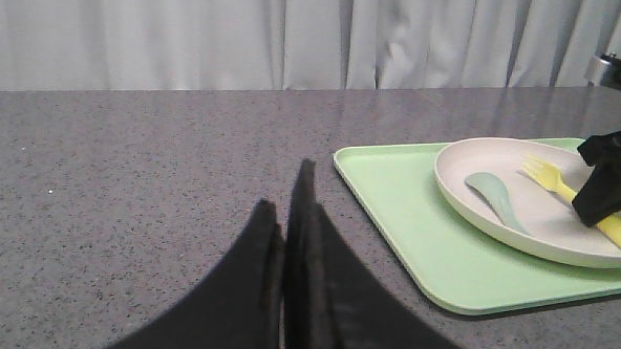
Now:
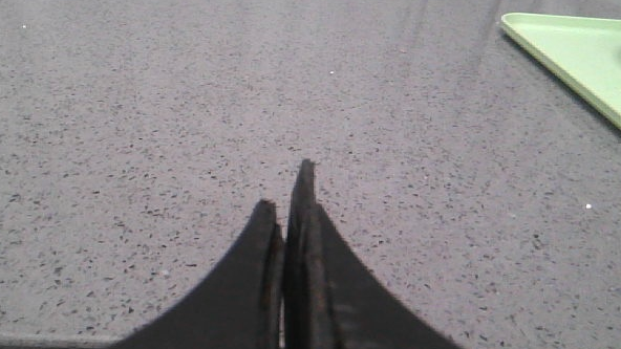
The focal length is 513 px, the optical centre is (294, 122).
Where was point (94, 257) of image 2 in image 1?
out of view
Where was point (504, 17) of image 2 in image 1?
[336, 154]
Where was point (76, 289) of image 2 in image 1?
out of view
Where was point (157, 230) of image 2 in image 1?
out of view
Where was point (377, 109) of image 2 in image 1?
hidden
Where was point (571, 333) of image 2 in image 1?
out of view
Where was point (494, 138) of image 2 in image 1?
hidden
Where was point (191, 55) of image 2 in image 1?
[38, 253]
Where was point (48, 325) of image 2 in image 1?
out of view
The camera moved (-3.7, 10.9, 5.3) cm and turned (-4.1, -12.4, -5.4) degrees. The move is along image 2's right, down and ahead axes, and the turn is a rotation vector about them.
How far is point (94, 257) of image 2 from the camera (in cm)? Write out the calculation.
Match in image 1: out of view, so can't triangulate
Estimated depth ≈ 20.2 cm
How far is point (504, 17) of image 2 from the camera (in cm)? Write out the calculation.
Match in image 1: (336, 154)
Lens distortion: small
Corrected for the turn = (336, 154) rotated by (4.1, 12.4, 5.4) degrees = (450, 127)
Parallax in y = 127 - 17 = 110 px
Pixels from centre = 127 - 122 = 5 px
Depth = (focal length · move down - pixels from centre · move ahead) / parallax = (513 · 10.9 - 5 · 5.3) / 110 = (5591.7 - 26.5) / 110 = 5565.2 / 110 = 50.6 cm
